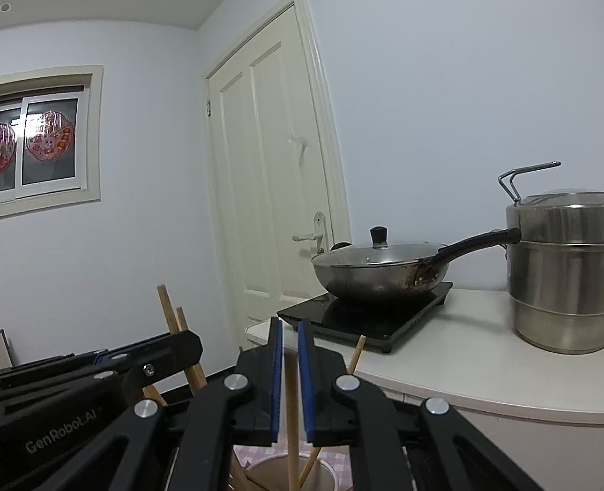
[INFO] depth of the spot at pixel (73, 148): 119.2 cm
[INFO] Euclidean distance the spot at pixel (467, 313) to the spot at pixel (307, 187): 74.7 cm
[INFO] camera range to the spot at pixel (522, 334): 36.8 cm
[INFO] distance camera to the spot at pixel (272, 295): 137.6 cm
